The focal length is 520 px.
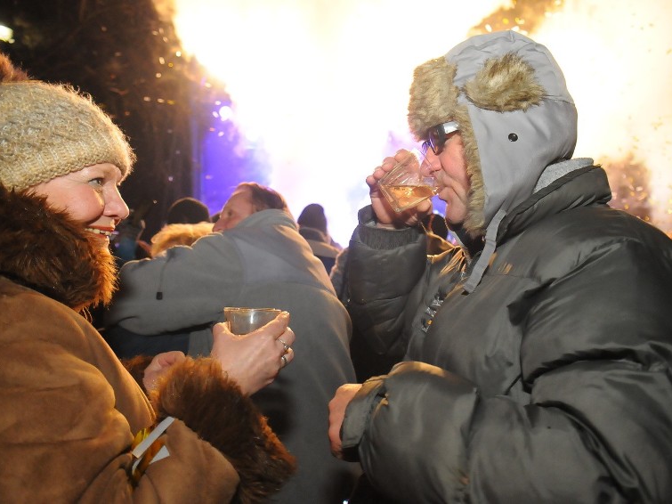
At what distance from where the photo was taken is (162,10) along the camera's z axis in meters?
12.0

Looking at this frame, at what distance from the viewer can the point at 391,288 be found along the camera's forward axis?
261 centimetres

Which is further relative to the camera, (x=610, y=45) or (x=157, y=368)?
(x=610, y=45)

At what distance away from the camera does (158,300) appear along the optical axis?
107 inches

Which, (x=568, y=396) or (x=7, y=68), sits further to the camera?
(x=7, y=68)

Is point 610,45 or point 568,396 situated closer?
point 568,396

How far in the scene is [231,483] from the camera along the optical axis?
1.57 meters

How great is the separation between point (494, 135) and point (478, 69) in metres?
0.29

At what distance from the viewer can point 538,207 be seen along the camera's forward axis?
1717 millimetres

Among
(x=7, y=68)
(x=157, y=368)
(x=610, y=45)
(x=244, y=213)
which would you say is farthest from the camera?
(x=610, y=45)

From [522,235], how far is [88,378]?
1.37 metres

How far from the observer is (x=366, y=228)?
9.00ft

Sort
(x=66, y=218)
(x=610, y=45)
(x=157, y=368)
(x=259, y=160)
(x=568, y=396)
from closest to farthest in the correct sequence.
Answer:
(x=568, y=396)
(x=66, y=218)
(x=157, y=368)
(x=610, y=45)
(x=259, y=160)

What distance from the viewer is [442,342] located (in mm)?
1714

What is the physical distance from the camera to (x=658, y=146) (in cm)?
1930

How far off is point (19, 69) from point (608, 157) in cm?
2163

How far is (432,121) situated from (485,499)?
1.35 m

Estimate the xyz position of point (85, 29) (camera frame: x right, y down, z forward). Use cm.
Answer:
(-497, -440, 1030)

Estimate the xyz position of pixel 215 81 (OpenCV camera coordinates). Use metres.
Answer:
(-4.19, -5.94, 18.13)

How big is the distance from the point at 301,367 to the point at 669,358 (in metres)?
1.92

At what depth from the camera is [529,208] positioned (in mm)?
1728

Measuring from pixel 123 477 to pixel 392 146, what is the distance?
19.0 m

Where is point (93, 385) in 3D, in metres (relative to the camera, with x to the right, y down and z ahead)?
(-0.63, 0.35, 1.36)
